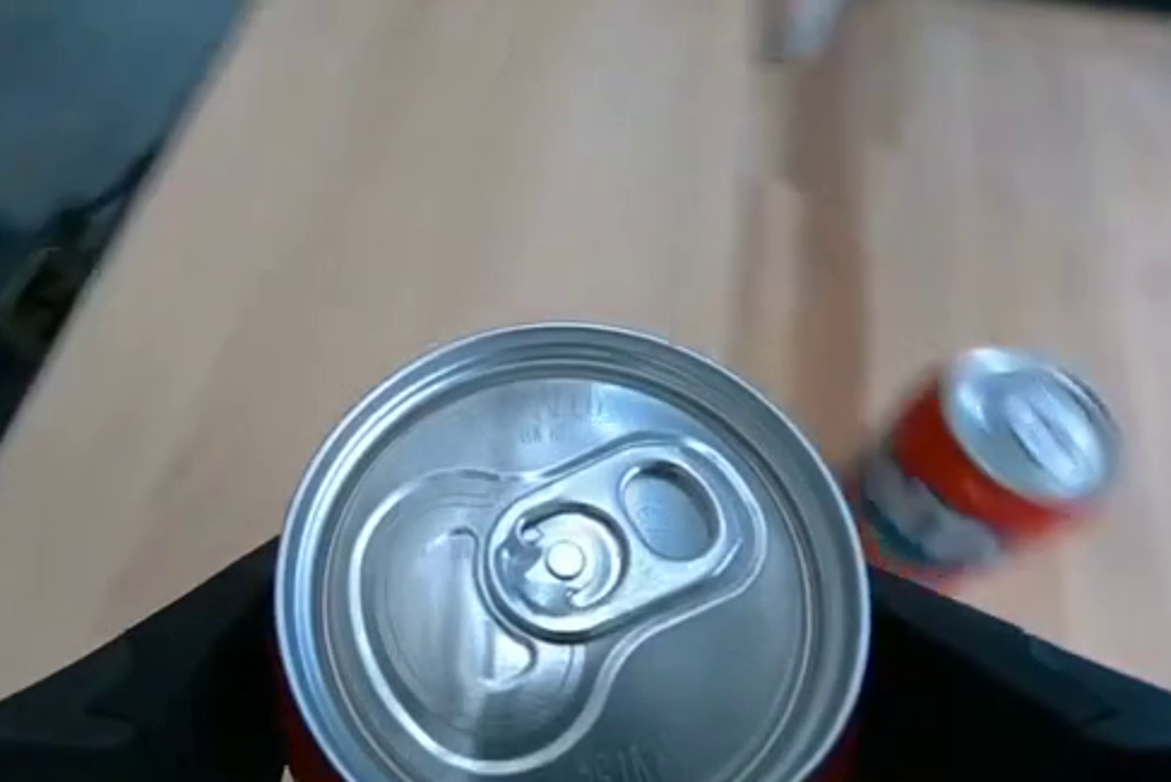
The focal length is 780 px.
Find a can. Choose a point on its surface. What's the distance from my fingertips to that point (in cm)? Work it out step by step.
Where the fingertips would meet: at (565, 567), depth ≈ 10.9 cm
Can: at (568, 605), depth ≈ 7.0 cm
Ahead = object depth − fingertip depth = 7.0 − 10.9 = -3.9 cm
Right of the fingertips ≈ -0.3 cm
Down from the fingertips ≈ -0.3 cm
Straight-line distance = √(ahead² + right² + down²) = √((-3.9)² + (-0.3)² + (-0.3)²) = 3.9 cm
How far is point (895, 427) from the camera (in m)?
0.28
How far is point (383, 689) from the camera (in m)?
0.07
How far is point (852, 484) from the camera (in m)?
0.31
